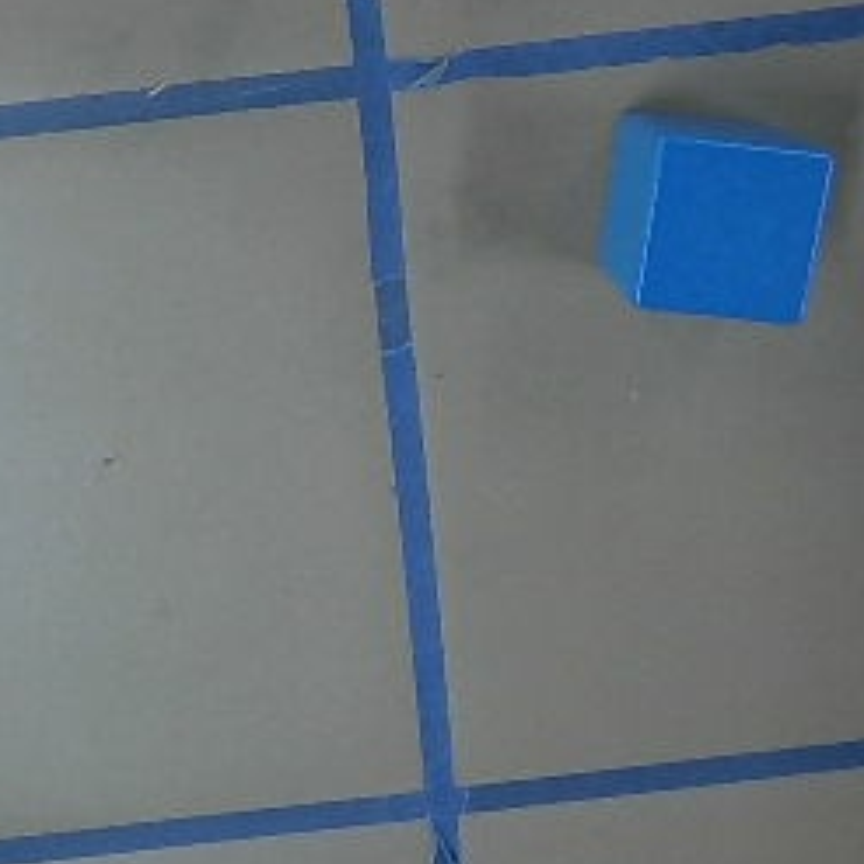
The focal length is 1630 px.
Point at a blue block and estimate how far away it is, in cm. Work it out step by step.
Pixel: (711, 232)
Endpoints: (610, 205), (822, 234)
Apparent span = √((822 − 610)² + (234 − 205)²) = 214 px
Real span ≈ 6.1 cm
Depth = focal length × real span ÷ apparent span = 1630 × 6.1 ÷ 214 = 46.5 cm
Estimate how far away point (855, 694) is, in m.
0.534
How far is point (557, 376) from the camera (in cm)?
50.9
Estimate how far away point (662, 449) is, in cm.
51.5
